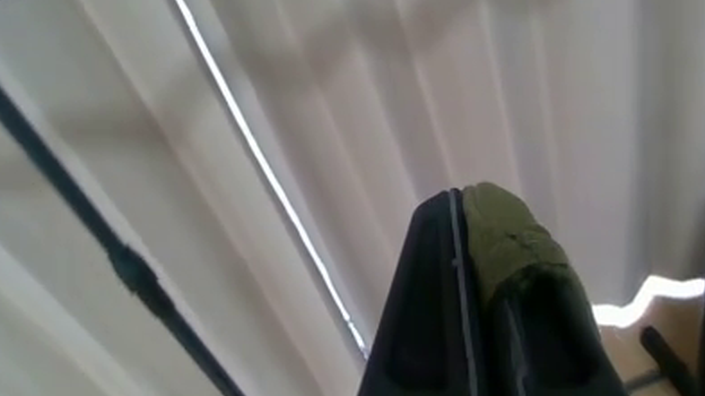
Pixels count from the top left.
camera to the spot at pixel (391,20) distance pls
About 82.4 centimetres.
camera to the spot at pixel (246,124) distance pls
About 83.8 centimetres.
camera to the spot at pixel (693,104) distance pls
About 96.2 centimetres.
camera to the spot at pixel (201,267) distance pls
About 98.9 centimetres.
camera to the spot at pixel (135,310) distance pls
About 102.8 centimetres.
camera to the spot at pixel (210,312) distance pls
About 102.9 centimetres.
